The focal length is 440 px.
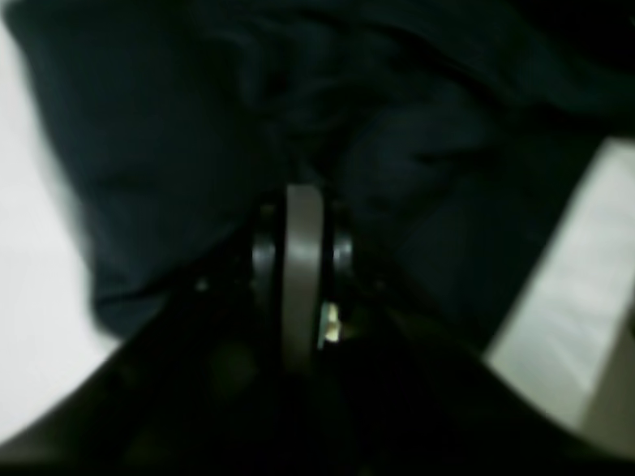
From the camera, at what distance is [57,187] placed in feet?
0.491

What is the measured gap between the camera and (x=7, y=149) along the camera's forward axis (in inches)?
5.85

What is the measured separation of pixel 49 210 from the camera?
0.148m

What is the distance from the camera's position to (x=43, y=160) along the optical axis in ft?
0.494

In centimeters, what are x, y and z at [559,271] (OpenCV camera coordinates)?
(12.7, 1.8, 23.8)

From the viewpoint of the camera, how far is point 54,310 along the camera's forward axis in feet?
0.465

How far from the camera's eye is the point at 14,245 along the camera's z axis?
142 mm

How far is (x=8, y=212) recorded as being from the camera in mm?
144

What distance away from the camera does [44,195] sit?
0.149m

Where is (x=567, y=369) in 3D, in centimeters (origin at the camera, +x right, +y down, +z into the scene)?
(12.5, 6.6, 22.6)

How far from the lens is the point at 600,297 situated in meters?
0.248
